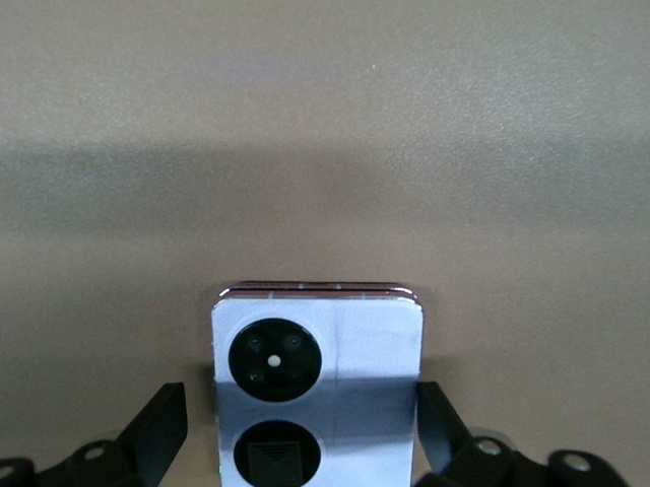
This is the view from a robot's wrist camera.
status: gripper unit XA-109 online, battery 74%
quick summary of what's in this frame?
A pale lavender phone-like device with two round black circles on its face sits between two black gripper fingers against a plain tan-grey surface.
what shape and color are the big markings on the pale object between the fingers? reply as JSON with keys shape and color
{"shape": "circle", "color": "black"}
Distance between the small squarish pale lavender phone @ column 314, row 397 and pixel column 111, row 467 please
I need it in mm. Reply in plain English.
approx 63 millimeters
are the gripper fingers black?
Yes, they're black.
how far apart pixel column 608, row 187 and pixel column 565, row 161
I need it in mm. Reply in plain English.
It comes to 19 millimeters.
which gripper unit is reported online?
The unit reported online is XA-109.
